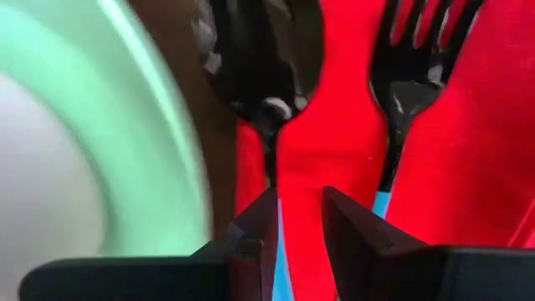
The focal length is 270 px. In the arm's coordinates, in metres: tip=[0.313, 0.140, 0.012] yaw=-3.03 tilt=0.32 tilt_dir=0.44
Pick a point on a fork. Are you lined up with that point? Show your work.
Fork: pixel (410, 58)
Going straight down, the gripper lands at: (304, 180)
Error right in the picture ≈ 0.032 m
Error up in the picture ≈ 0.053 m
Picture right, in the arm's axes = (cos(yaw), sin(yaw)) = (cos(-3.03), sin(-3.03)) = (-0.994, -0.111)
Picture up, in the arm's axes = (-sin(yaw), cos(yaw)) = (0.111, -0.994)
Move = error right · picture right + error up · picture up = 0.032 · (-0.994, -0.111) + 0.053 · (0.111, -0.994) = (-0.026, -0.056) m
New position = tip + move = (0.313, 0.140) + (-0.026, -0.056) = (0.287, 0.084) m
Length of the move = √((-0.026)² + (-0.056)²) = 0.062 m
Lined up (within 0.02 m)? 0.062 ≥ 0.02, so no
